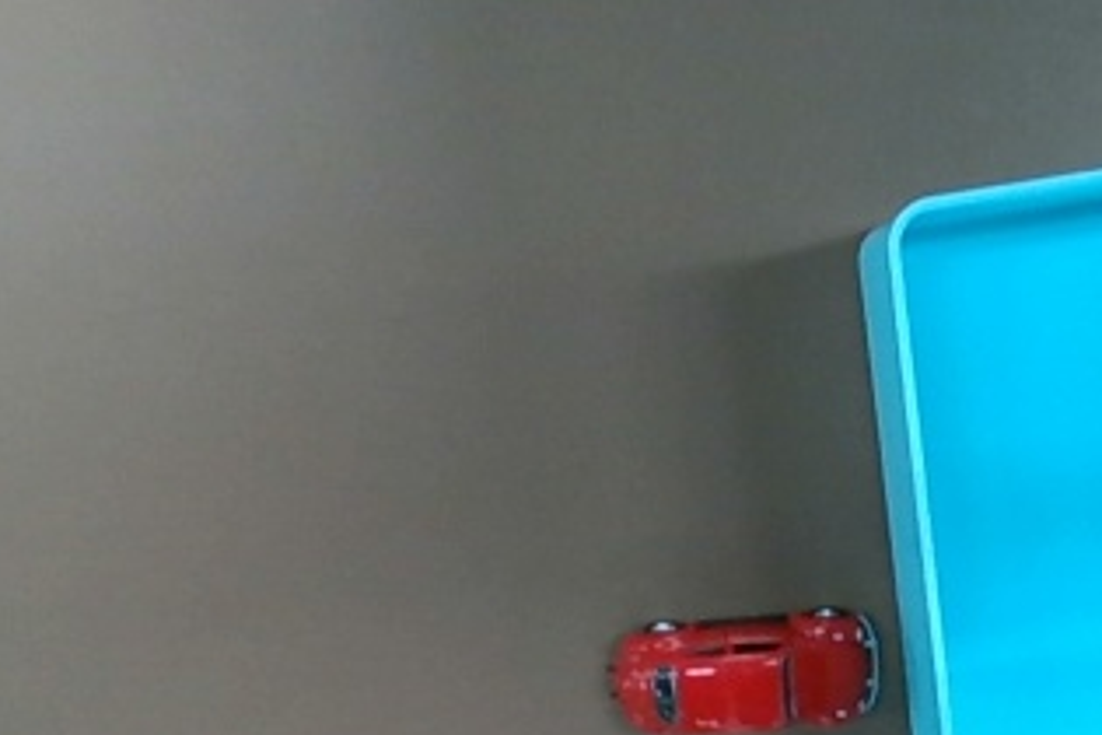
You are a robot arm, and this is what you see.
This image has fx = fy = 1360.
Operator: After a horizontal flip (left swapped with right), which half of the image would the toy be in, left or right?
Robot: left
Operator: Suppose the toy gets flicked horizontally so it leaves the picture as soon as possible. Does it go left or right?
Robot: right
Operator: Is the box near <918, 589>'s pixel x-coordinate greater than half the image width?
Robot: yes
